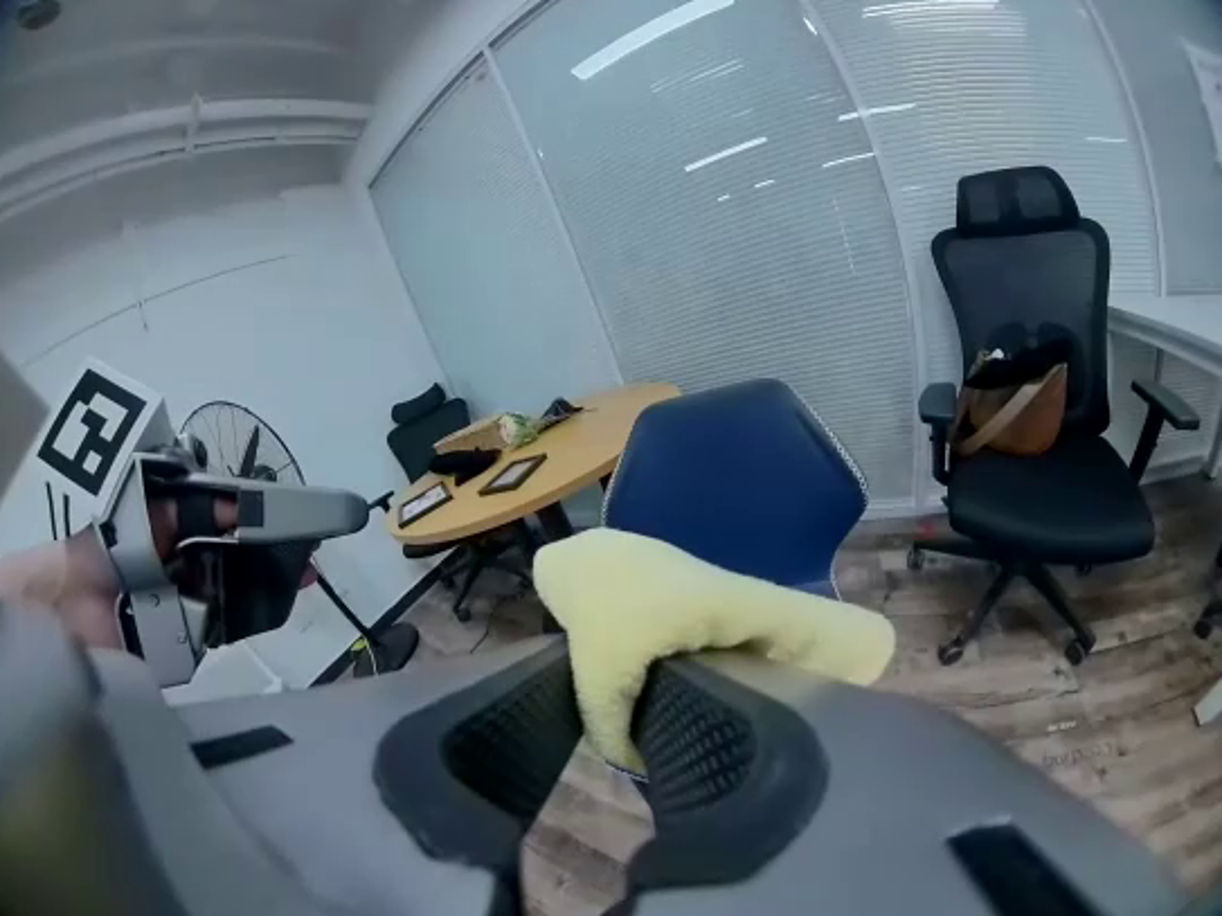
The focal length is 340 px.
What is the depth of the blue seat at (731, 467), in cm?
57.8
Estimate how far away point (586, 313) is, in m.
1.291
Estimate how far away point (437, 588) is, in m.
1.847
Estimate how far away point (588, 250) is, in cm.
115.3
